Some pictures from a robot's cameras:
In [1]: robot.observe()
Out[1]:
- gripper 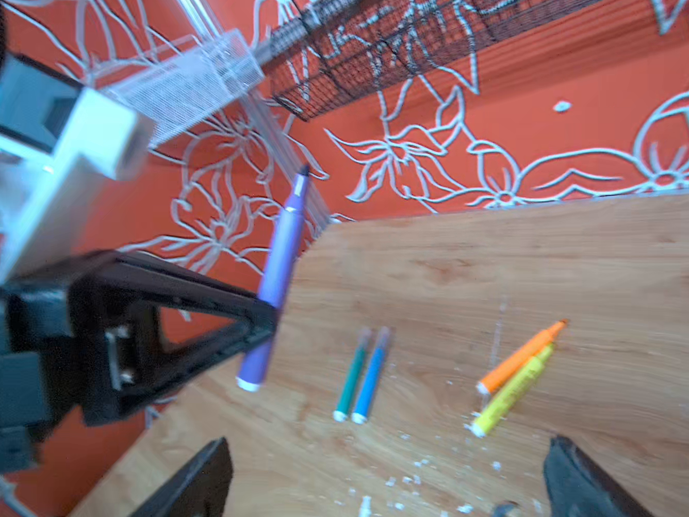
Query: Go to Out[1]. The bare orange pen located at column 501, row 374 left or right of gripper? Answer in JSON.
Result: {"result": "right"}
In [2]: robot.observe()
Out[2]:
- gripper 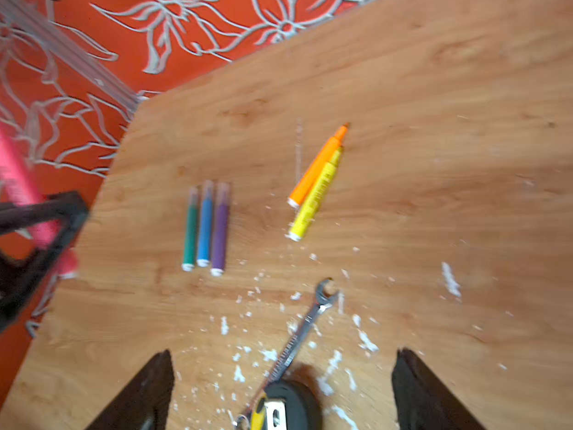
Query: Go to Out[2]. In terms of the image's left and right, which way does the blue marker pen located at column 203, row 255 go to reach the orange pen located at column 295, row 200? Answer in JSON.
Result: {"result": "right"}
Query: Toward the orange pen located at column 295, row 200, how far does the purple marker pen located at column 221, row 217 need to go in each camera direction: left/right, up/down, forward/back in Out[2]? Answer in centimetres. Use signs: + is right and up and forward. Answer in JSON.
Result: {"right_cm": 10.4, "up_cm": 2.5, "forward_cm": -6.2}
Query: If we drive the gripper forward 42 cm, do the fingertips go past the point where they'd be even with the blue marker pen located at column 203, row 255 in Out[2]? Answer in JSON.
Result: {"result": true}
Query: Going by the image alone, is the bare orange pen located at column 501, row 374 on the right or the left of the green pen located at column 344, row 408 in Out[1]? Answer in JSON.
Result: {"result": "right"}
